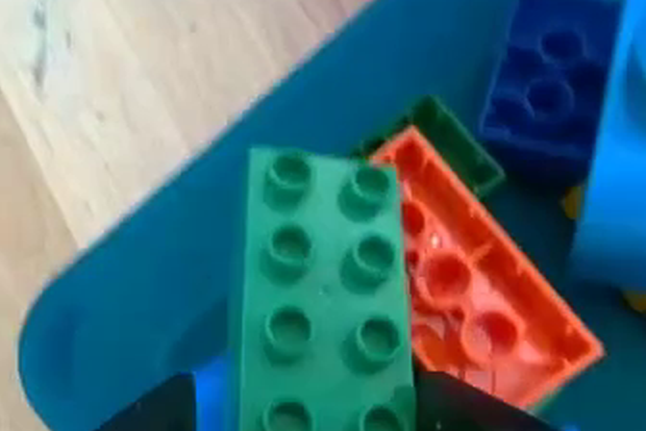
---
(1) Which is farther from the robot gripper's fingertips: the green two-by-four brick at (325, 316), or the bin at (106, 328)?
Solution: the bin
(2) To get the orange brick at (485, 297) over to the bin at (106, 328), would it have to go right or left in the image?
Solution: left
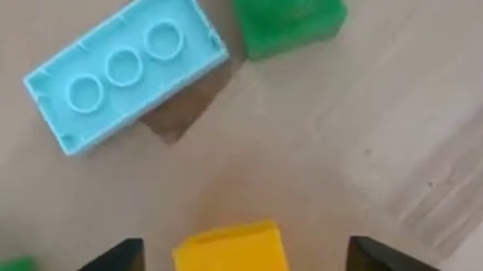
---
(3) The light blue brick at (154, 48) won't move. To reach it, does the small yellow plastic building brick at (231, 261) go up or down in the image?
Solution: up
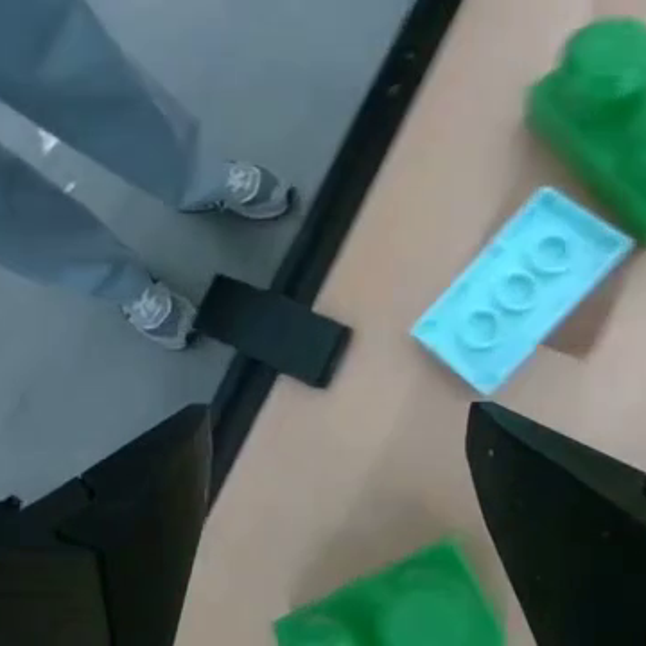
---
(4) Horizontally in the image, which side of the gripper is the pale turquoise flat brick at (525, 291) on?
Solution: right
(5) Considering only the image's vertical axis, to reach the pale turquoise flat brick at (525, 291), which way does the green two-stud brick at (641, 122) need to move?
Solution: down
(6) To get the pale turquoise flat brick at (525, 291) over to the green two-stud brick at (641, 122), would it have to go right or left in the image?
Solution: right
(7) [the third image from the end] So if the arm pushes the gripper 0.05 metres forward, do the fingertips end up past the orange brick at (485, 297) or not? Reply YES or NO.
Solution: YES
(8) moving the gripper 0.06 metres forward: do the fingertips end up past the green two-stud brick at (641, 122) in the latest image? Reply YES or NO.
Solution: NO
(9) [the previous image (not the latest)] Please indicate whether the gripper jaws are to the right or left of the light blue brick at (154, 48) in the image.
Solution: right
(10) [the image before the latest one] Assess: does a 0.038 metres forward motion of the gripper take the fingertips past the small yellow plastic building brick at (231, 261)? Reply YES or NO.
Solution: YES
